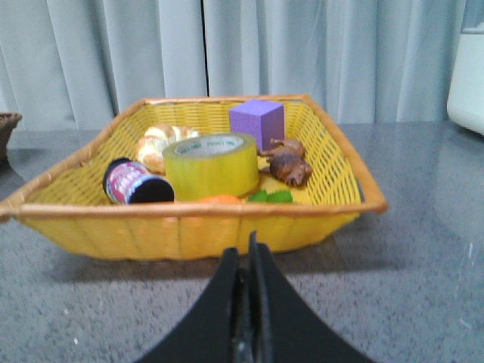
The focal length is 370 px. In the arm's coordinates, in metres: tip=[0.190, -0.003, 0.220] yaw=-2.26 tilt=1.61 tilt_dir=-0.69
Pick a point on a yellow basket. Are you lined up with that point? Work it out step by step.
Yellow basket: at (188, 231)
Where the gripper would land if lowered straight down: below the picture
Offset right in the picture ≈ -0.047 m
Offset up in the picture ≈ 0.151 m
Picture right, in the arm's axes = (cos(yaw), sin(yaw)) = (cos(-2.26), sin(-2.26)) = (-0.636, -0.772)
Picture up, in the arm's axes = (-sin(yaw), cos(yaw)) = (0.772, -0.636)
Move = offset right × picture right + offset up × picture up = -0.047 × (-0.636, -0.772) + 0.151 × (0.772, -0.636) = (0.146, -0.060) m
New position = tip + move = (0.190, -0.003) + (0.146, -0.060) = (0.336, -0.063) m
Distance to move = √(0.146² + (-0.060)²) = 0.158 m
Lined up (within 0.02 m)? 0.158 ≥ 0.02, so no
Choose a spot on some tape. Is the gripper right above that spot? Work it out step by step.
Tape: at (210, 163)
Where the gripper would land if lowered straight down: below the picture
Offset right in the picture ≈ -0.039 m
Offset up in the picture ≈ 0.276 m
Picture right, in the arm's axes = (cos(yaw), sin(yaw)) = (cos(-2.26), sin(-2.26)) = (-0.636, -0.772)
Picture up, in the arm's axes = (-sin(yaw), cos(yaw)) = (0.772, -0.636)
Move = offset right × picture right + offset up × picture up = -0.039 × (-0.636, -0.772) + 0.276 × (0.772, -0.636) = (0.238, -0.145) m
New position = tip + move = (0.190, -0.003) + (0.238, -0.145) = (0.428, -0.148) m
Distance to move = √(0.238² + (-0.145)²) = 0.279 m
Lined up (within 0.02 m)? 0.279 ≥ 0.02, so no
